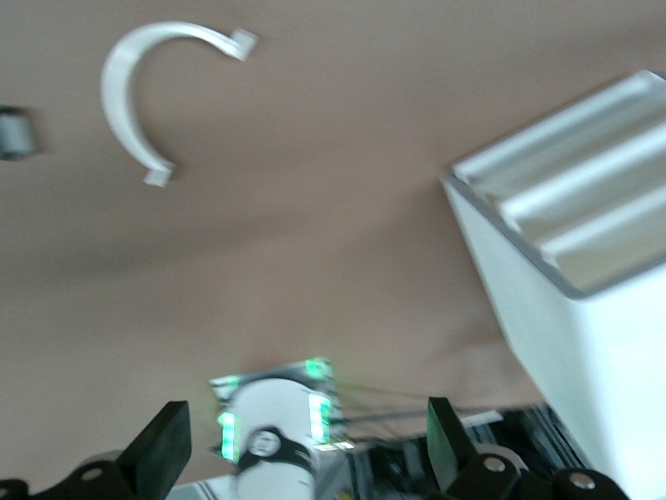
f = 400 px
Input: What is the projected distance from the fingertips to the white C-shaped clip at (130, 49) along the approach direction? Roughly is fine.
Output: 27 centimeters
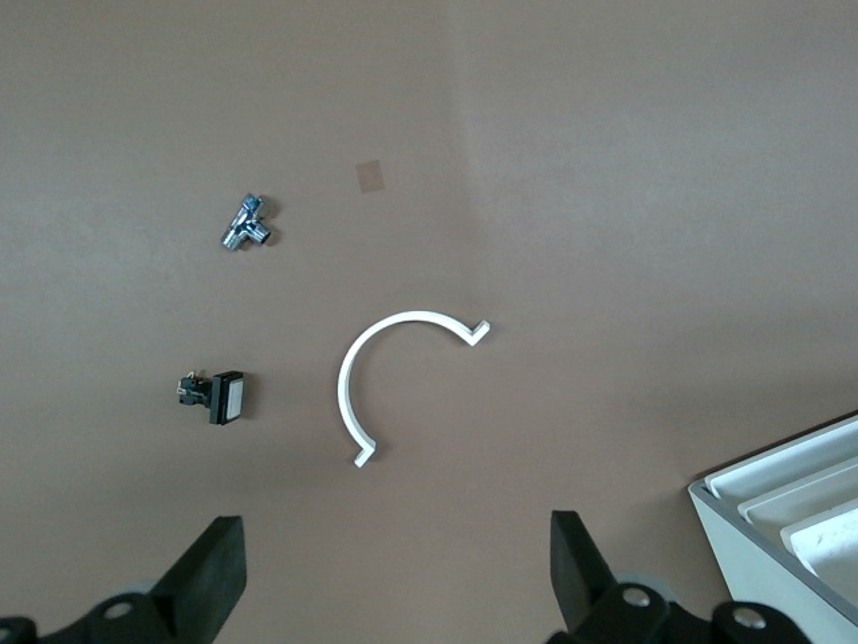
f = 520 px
Input: What is the projected distance from the fingertips to the white C-shaped clip at (412, 315) along the approach direction? Roughly is fine.
Output: 38 centimeters
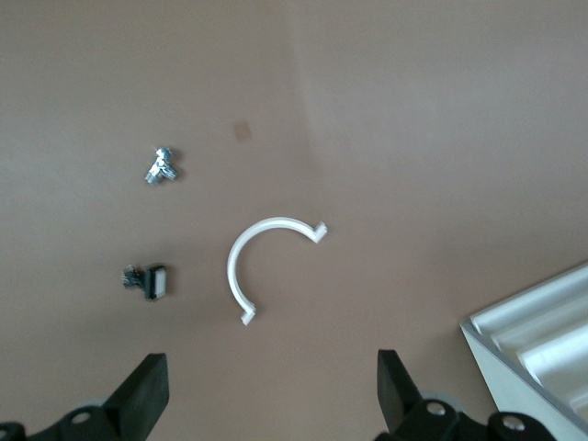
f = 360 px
Input: What is the projected distance from the fingertips to the white C-shaped clip at (315, 234) along the approach direction? Roughly is fine.
Output: 39 centimeters
